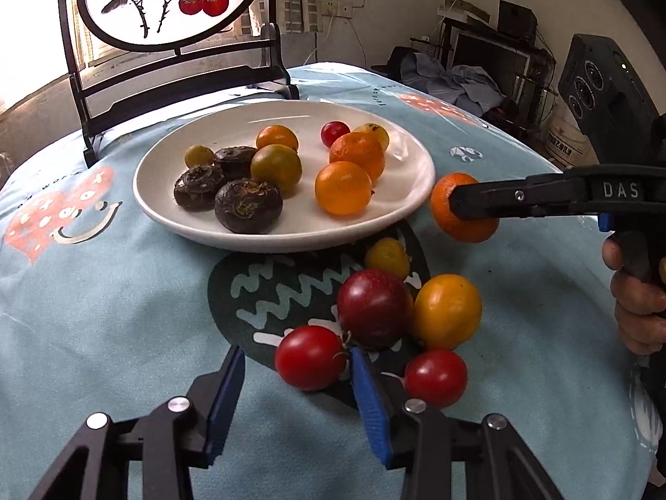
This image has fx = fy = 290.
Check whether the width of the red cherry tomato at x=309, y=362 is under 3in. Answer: yep
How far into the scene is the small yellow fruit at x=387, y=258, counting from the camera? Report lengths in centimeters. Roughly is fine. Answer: 16
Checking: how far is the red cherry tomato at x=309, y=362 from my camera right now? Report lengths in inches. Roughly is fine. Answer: 5
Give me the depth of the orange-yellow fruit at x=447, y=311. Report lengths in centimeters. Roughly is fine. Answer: 12
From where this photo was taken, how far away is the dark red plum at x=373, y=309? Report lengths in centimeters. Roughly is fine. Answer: 12
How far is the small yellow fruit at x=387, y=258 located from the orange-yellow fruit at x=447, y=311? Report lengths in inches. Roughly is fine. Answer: 2
